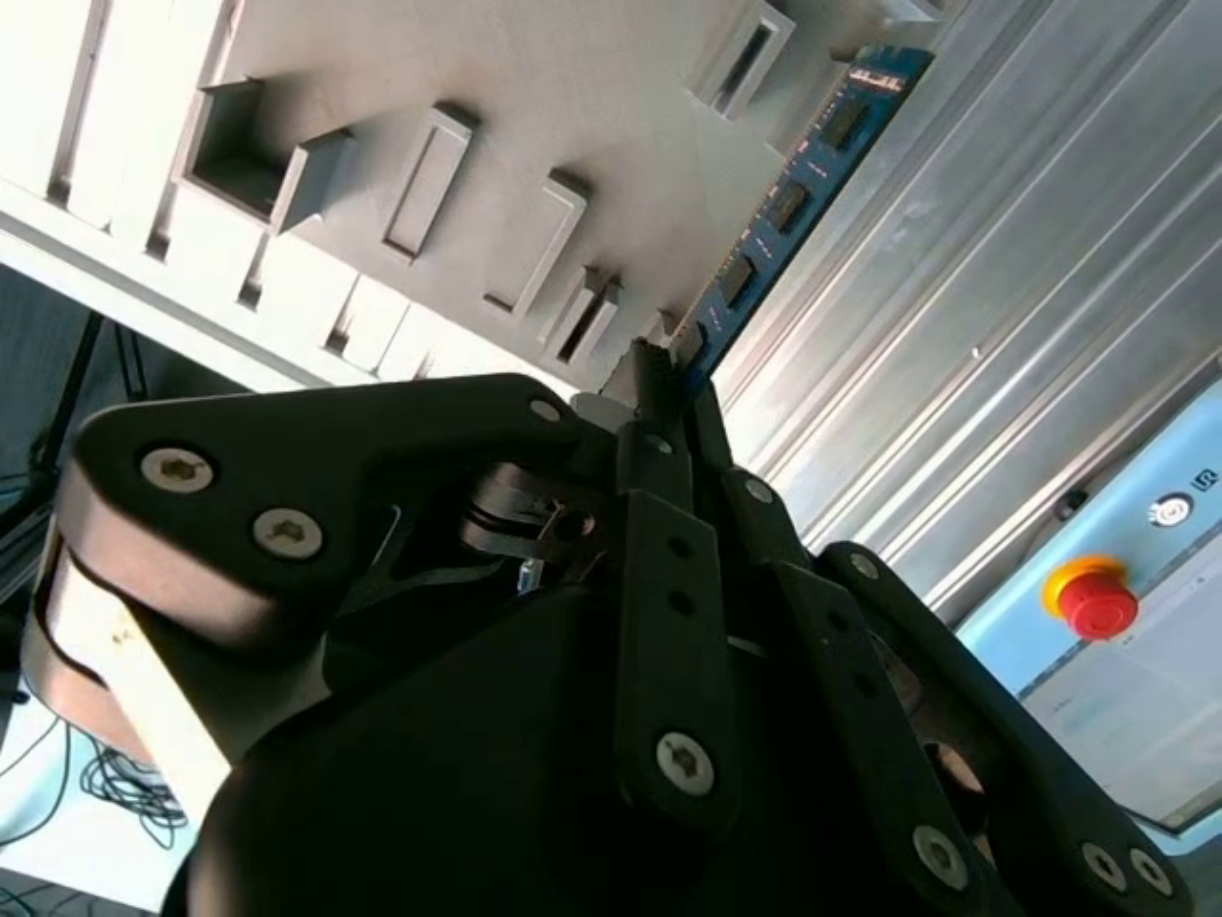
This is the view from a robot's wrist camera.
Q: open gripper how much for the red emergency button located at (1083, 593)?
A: About 0.029 meters across.
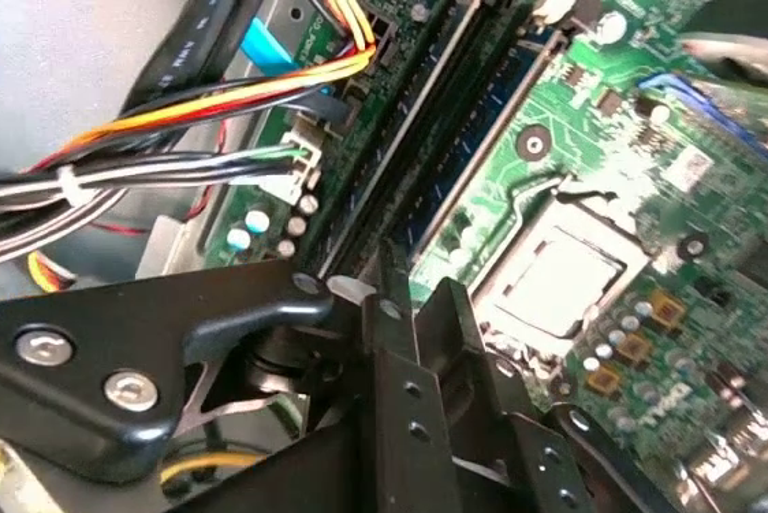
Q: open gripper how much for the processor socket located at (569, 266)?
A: About 0.059 meters across.
